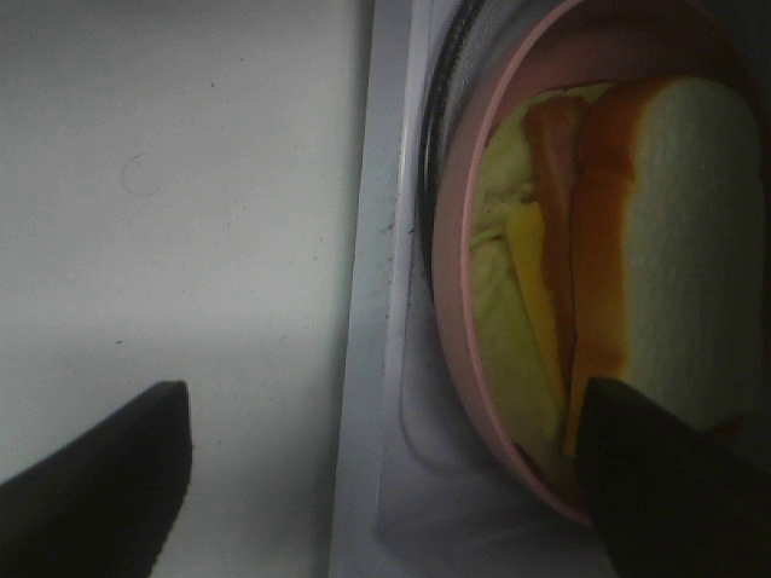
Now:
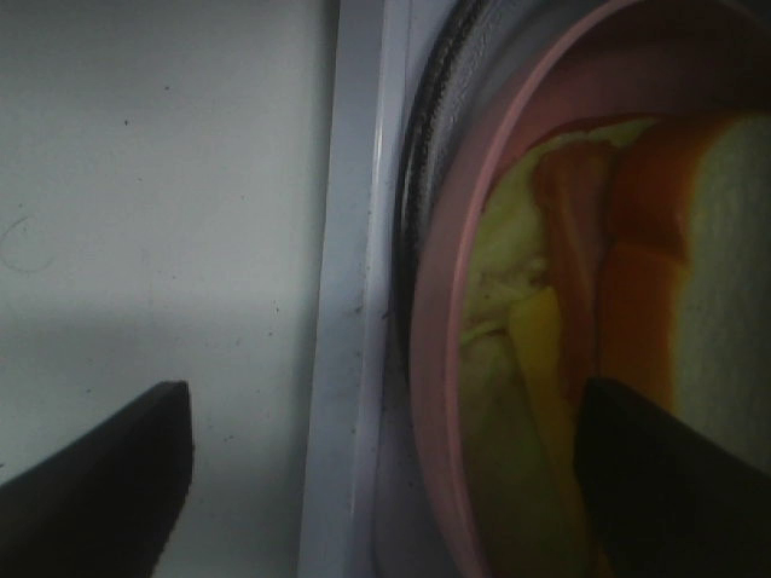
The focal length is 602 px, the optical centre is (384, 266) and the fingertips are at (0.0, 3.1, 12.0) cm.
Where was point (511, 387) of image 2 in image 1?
[507, 278]
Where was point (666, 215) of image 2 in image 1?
[621, 146]
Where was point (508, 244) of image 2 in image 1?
[505, 172]
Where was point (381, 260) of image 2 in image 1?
[408, 188]
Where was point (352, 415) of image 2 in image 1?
[385, 306]
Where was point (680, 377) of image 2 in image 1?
[630, 263]
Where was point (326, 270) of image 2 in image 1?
[363, 202]
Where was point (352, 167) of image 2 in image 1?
[385, 121]
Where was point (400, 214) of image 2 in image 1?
[424, 154]
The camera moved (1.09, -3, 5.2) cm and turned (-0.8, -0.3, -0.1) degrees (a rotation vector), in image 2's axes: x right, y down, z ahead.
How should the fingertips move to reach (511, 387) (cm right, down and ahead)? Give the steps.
In image 1: (507, 278)
Lens distortion: small
Without the rotation = (507, 278) rotated by (0.8, 0.3, 0.1) degrees = (510, 270)
Disparity in y = 270 - 387 = -117 px
Pixels from centre = 270 - 266 = 4 px
Depth = (focal length × move down - pixels from centre × move ahead) / disparity = (602 × (-3) - 4 × 5.2) / (-117) = (-1806 - 20.8) / (-117) = -1826.8 / (-117) = 15.6 cm
Right of the camera = (x - centre x) × depth / focal length = (511 - 384) × 15.6 / 602 = 3.3 cm
Down from the camera = (y - centre y) × depth / focal length = (387 - 266) × 15.6 / 602 = 3.1 cm
From the fingertips = (right, down, depth) - fingertips = (3.3, 3.1, 15.6) - (0.0, 3.1, 12.0) = (3.3, 0.0, 3.6) cm
Between the fingers? no
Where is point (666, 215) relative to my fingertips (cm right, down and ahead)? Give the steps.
In image 1: (621, 146)
Lens distortion: small
Without the rotation = (621, 146) rotated by (0.8, 0.3, 0.1) degrees = (626, 137)
Disparity in y = 137 - 215 = -78 px
Pixels from centre = 137 - 266 = -129 px
Depth = (focal length × move down - pixels from centre × move ahead) / disparity = (602 × (-3) - (-129) × 5.2) / (-78) = (-1806 - (-670.8)) / (-78) = -1135.2 / (-78) = 14.6 cm
Right of the camera = (x - centre x) × depth / focal length = (666 - 384) × 14.6 / 602 = 6.8 cm
Down from the camera = (y - centre y) × depth / focal length = (215 - 266) × 14.6 / 602 = -1.2 cm
From the fingertips = (right, down, depth) - fingertips = (6.8, -1.2, 14.6) - (0.0, 3.1, 12.0) = (6.8, -4.3, 2.6) cm
Between the fingers? no
